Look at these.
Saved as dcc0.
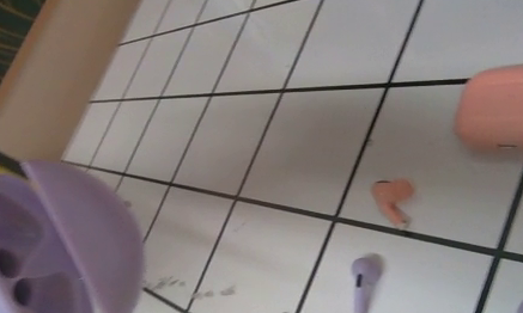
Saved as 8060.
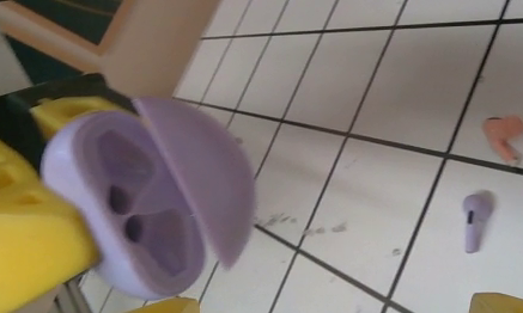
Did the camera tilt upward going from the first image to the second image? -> no
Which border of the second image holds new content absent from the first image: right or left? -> left
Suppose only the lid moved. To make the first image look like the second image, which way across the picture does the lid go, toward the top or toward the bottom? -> toward the top
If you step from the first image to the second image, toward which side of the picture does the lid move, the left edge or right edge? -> right edge
